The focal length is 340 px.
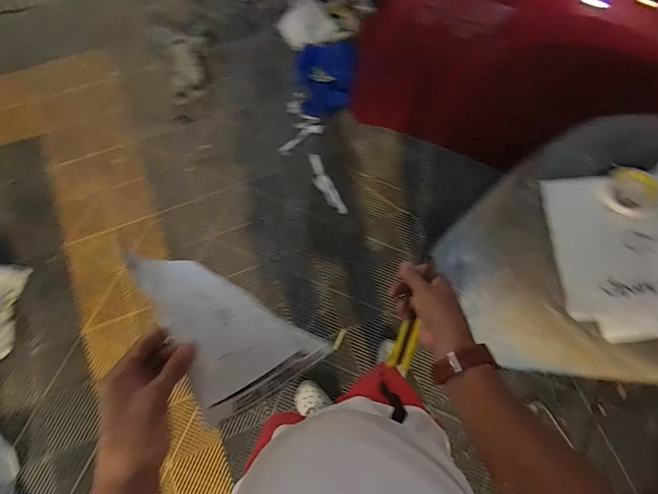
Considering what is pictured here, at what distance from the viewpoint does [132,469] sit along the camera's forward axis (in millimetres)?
315

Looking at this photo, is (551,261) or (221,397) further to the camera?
(551,261)

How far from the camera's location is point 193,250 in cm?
146.1

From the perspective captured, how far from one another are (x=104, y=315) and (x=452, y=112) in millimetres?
1691

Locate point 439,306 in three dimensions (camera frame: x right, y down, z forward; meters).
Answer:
(0.142, 0.076, 0.439)

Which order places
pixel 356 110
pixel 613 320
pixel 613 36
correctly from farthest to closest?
pixel 356 110 → pixel 613 36 → pixel 613 320

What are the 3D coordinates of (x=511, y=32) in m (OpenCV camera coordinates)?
(0.643, -0.757, 1.209)

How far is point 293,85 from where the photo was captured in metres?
1.699

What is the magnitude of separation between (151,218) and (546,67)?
167.4 centimetres

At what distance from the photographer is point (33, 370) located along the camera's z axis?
1.343m

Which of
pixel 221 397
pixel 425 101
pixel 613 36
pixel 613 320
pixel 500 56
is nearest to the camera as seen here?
pixel 221 397

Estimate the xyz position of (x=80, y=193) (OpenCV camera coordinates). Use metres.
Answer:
(-1.063, -0.227, 1.466)

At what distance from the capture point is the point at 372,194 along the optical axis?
1595 mm

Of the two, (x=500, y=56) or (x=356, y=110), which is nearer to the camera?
(x=500, y=56)

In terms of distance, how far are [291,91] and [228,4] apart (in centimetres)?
58.6

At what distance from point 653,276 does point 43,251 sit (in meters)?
2.267

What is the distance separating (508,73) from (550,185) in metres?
0.816

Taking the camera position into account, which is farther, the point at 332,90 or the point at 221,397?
the point at 332,90

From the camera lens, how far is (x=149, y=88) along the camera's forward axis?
211.1 centimetres

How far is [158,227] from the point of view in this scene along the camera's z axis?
154.8cm

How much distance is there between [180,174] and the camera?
162.8 cm

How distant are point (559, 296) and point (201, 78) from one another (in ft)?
5.487

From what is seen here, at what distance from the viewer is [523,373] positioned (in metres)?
1.378
